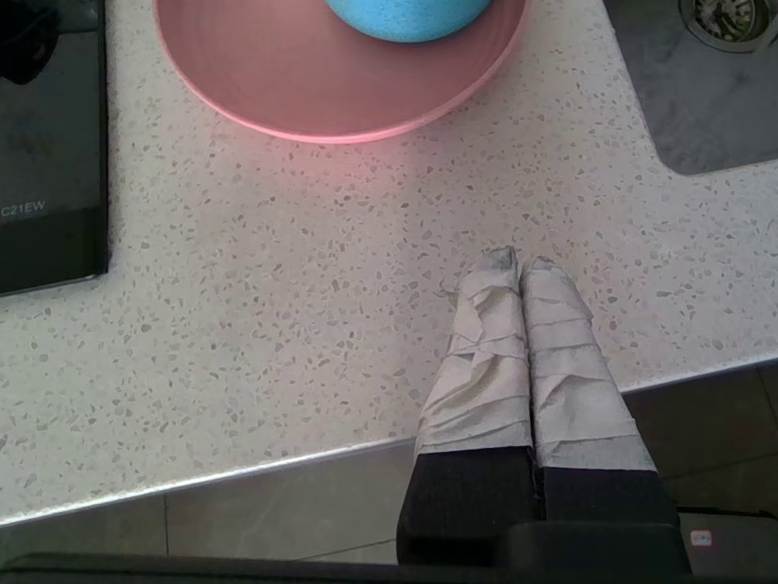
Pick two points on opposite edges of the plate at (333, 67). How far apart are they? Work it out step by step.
Physical size ≈ 16.5 cm
Edges: (174, 67), (499, 67)
Apparent size = 499 - 174 = 325 px
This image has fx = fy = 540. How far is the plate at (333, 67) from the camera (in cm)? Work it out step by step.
Depth = focal length × physical size / apparent size = 540 × 16.5 / 325 = 27.4 cm
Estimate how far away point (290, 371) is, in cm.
26.2
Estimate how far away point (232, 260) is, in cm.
27.8
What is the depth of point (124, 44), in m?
0.317
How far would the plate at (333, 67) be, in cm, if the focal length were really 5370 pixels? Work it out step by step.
Depth = focal length × physical size / apparent size = 5370 × 16.5 / 325 = 272.6 cm
